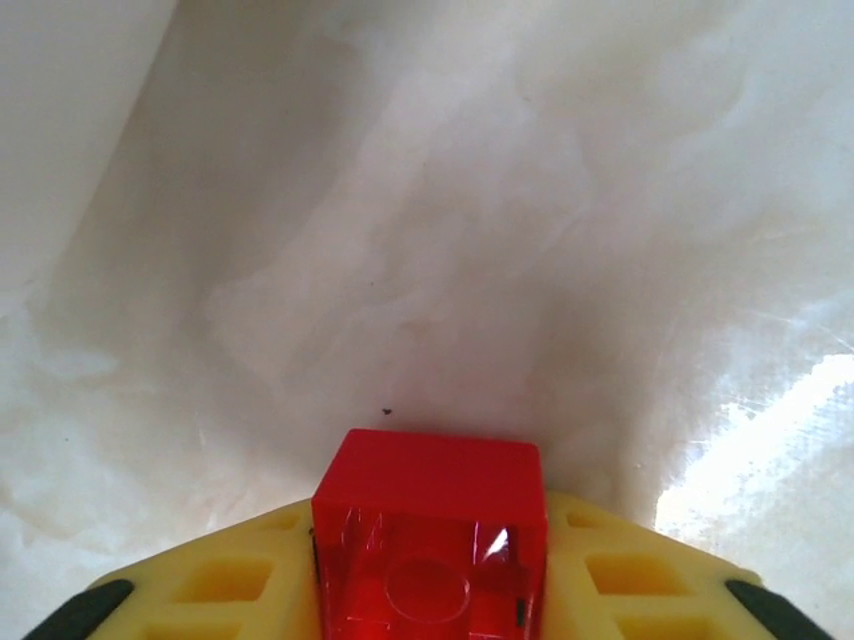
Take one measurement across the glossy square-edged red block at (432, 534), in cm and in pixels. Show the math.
Actual span ≈ 3.2 cm
Opposite edges: (314, 534), (546, 534)
Apparent span = 546 − 314 = 232 px
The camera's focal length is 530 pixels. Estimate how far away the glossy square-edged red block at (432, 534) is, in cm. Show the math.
Distance = focal length × actual span / apparent span = 530 × 3.2 / 232 = 7.3 cm
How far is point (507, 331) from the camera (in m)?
0.09
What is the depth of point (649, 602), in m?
0.06
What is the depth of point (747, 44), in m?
0.07
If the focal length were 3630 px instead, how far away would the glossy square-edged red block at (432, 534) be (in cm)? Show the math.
Distance = focal length × actual span / apparent span = 3630 × 3.2 / 232 = 50.1 cm
